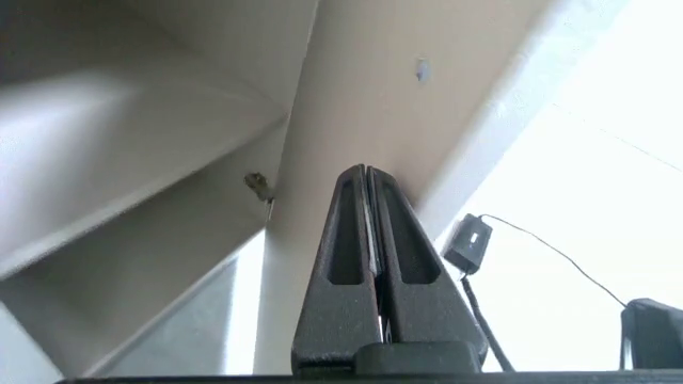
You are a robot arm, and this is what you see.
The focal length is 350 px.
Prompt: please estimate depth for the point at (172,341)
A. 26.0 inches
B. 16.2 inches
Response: A

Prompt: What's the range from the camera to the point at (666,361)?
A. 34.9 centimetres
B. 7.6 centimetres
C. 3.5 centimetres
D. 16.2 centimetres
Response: A

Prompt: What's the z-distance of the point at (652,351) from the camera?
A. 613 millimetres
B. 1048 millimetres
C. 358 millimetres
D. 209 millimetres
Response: C

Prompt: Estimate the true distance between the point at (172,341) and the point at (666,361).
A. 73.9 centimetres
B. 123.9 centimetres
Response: A

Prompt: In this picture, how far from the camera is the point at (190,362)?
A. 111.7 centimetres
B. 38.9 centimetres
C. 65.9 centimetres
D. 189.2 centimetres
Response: C

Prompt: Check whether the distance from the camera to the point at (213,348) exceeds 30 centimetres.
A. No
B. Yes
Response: B

